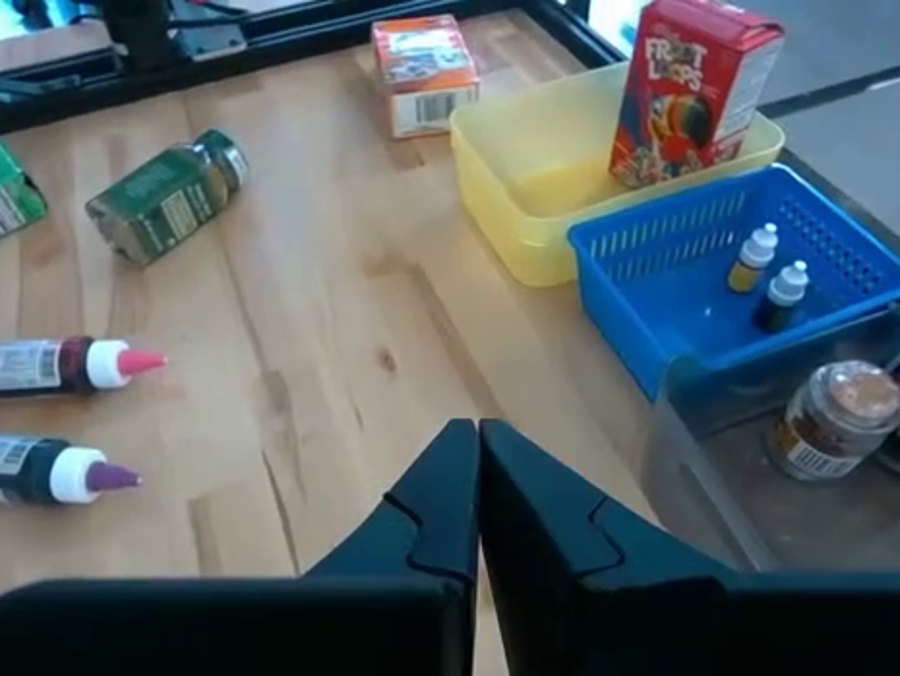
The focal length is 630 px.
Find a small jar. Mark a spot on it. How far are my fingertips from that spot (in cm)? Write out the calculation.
Where the fingertips would meet: at (491, 453), depth ≈ 10.9 cm
Small jar: at (842, 415), depth ≈ 27.9 cm
Forward = object depth - fingertip depth = 27.9 - 10.9 = 17.0 cm
Right of the fingertips ≈ 17.3 cm
Down from the fingertips ≈ 1.3 cm
Distance = √(forward² + right² + down²) = √(17.0² + 17.3² + 1.3²) = 24.3 cm
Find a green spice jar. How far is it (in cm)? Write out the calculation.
Location: (175, 192)
Edges: (107, 240), (241, 151)
Size in the image = √((241 - 107)² + (240 - 151)²) = 161 px
True size ≈ 11.2 cm
Depth = focal length × true size / size in the image = 630 × 11.2 / 161 = 43.8 cm
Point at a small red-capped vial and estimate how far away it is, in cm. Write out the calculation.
Location: (80, 365)
Edges: (52, 340), (55, 394)
Size in the image = √((55 - 52)² + (394 - 340)²) = 54 px
True size ≈ 3.1 cm
Depth = focal length × true size / size in the image = 630 × 3.1 / 54 = 36.2 cm
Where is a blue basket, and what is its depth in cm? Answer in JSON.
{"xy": [657, 250], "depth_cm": 39.3}
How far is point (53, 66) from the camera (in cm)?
57.3
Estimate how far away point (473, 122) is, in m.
0.425
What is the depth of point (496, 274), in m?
0.419
